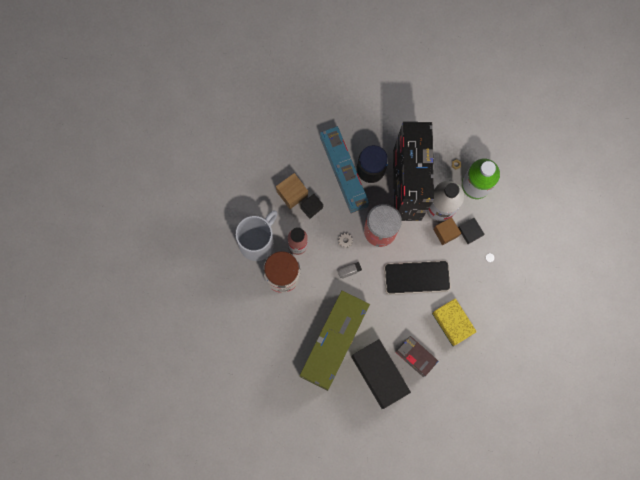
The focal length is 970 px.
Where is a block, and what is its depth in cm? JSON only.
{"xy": [311, 206], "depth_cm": 212.0}
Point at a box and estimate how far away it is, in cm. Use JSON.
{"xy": [417, 356], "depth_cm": 205.7}
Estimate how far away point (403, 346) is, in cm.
206.0
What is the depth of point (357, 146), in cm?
219.2
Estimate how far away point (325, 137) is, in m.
2.148
